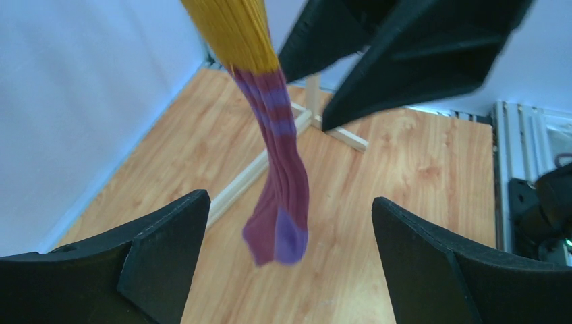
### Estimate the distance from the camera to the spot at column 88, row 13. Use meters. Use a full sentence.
The spot at column 88, row 13 sits 0.479 meters from the camera.

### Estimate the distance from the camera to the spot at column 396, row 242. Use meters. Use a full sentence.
The spot at column 396, row 242 sits 0.111 meters from the camera.

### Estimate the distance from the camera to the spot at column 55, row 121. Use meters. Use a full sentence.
The spot at column 55, row 121 sits 0.470 meters from the camera.

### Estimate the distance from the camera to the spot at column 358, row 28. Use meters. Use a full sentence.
The spot at column 358, row 28 sits 0.149 meters from the camera.

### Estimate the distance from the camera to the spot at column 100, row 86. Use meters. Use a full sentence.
The spot at column 100, row 86 sits 0.528 meters from the camera.

